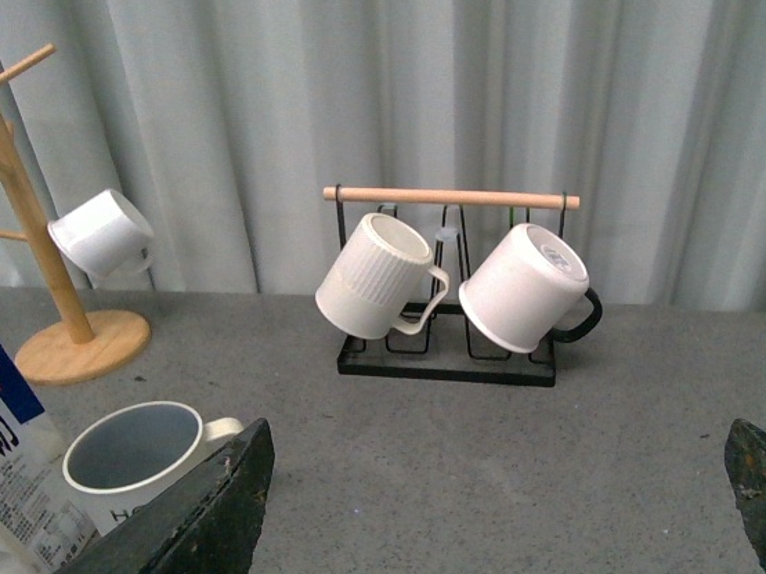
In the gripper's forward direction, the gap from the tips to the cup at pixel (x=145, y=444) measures 9in.
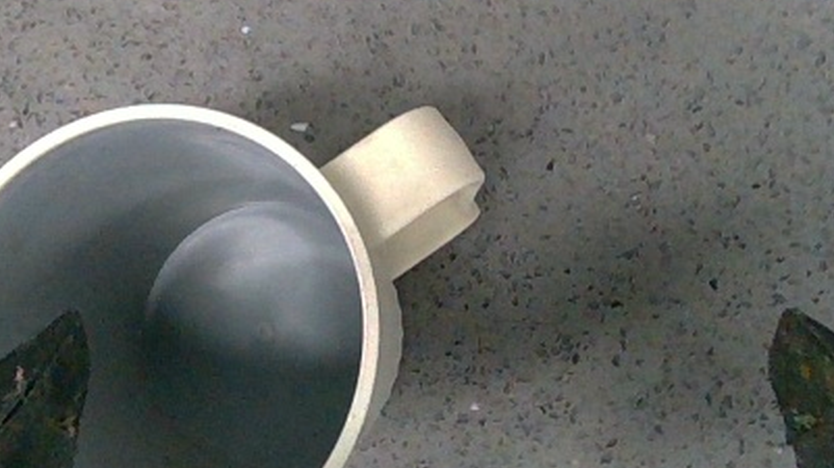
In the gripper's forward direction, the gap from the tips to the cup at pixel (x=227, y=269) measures 4in.
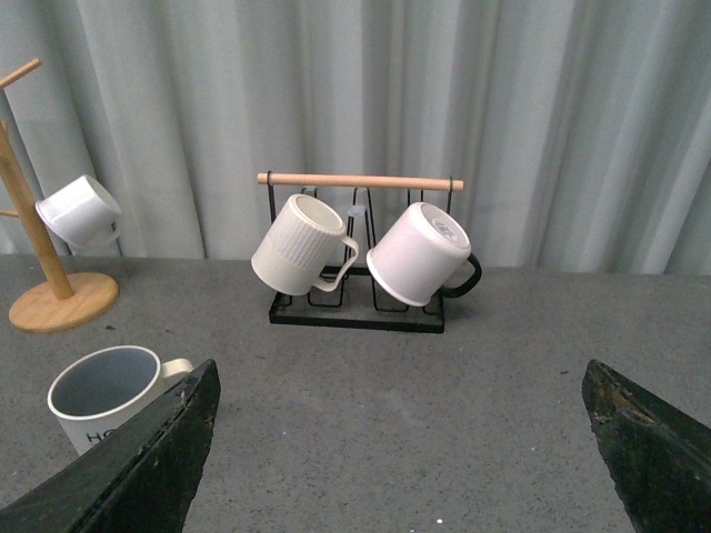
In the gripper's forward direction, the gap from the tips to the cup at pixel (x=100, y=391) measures 8in.
